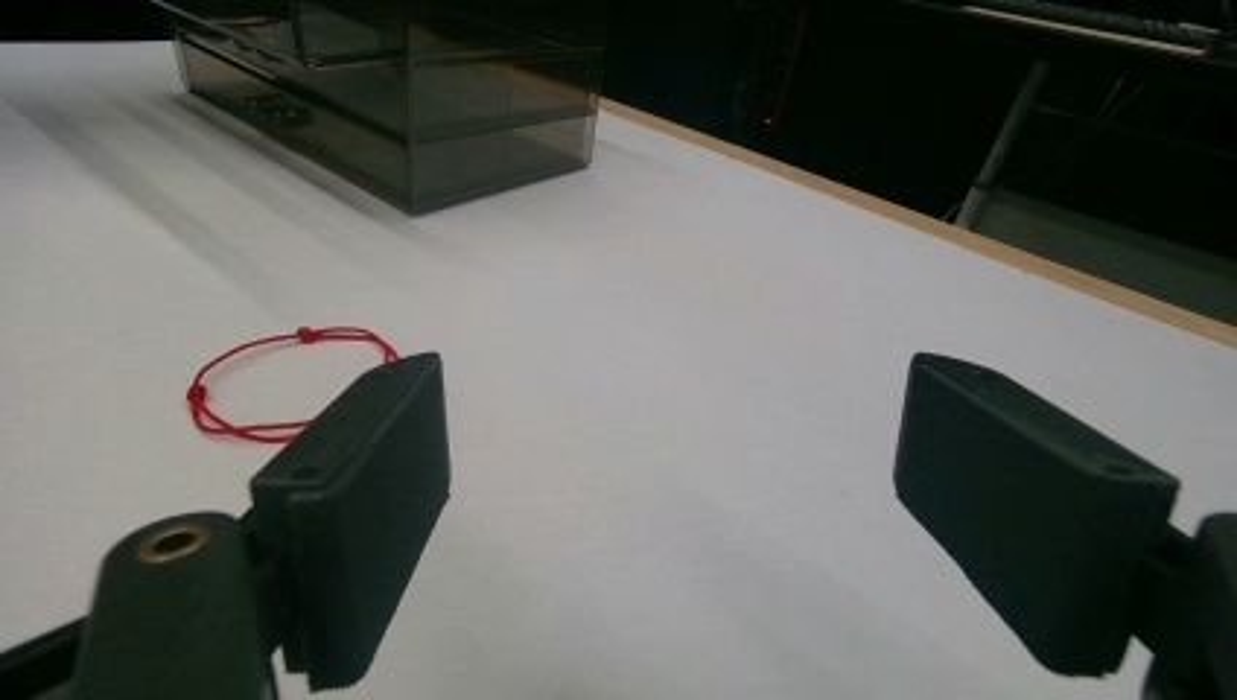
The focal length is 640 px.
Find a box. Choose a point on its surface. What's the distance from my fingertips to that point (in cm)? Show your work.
Where the fingertips would meet: at (667, 387), depth ≈ 11.2 cm
Box: at (430, 94), depth ≈ 28.1 cm
Ahead = object depth − fingertip depth = 28.1 − 11.2 = 16.9 cm
Right of the fingertips ≈ -9.2 cm
Down from the fingertips ≈ -12.0 cm
Distance = √(ahead² + right² + down²) = √(16.9² + (-9.2)² + (-12.0)²) = 22.7 cm
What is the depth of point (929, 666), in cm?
14.7
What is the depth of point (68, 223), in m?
0.254
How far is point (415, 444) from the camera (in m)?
0.084
